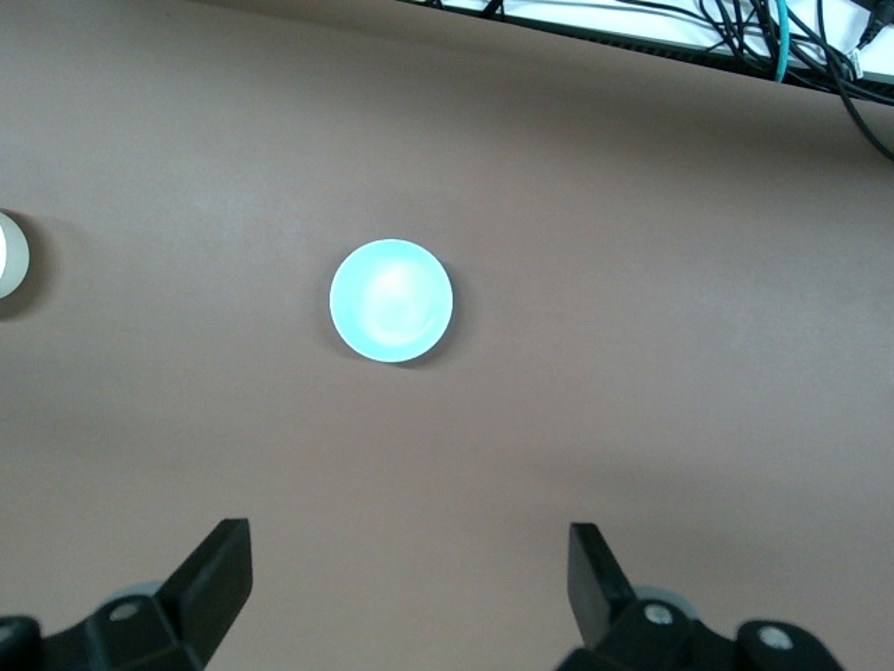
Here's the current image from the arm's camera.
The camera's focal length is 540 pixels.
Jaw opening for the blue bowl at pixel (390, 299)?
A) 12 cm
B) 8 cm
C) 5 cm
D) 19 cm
A) 12 cm
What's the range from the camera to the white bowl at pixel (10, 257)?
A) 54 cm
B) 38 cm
A) 54 cm
